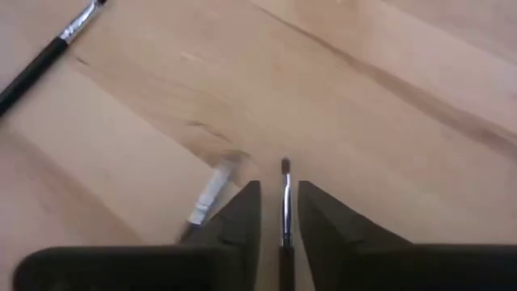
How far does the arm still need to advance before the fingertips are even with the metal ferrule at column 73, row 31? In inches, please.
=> The metal ferrule at column 73, row 31 is 2.5 in ahead.
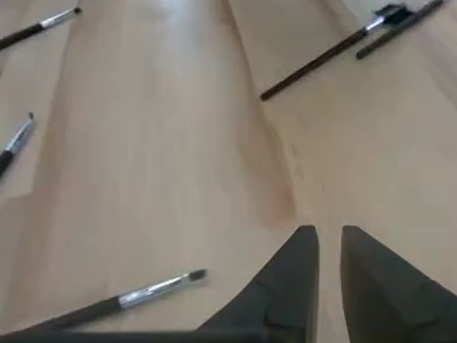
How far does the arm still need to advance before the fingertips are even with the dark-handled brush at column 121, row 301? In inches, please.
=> The dark-handled brush at column 121, row 301 is 2.3 in ahead.
